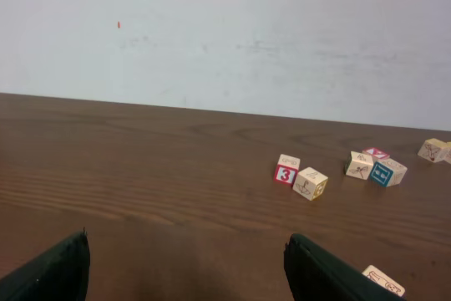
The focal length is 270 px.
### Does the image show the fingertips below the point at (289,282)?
no

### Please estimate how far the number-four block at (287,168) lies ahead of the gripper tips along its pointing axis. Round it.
roughly 0.26 meters

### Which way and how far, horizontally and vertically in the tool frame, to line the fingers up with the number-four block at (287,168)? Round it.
right: 0.14 meters, then down: 0.12 meters

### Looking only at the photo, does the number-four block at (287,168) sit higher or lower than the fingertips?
higher

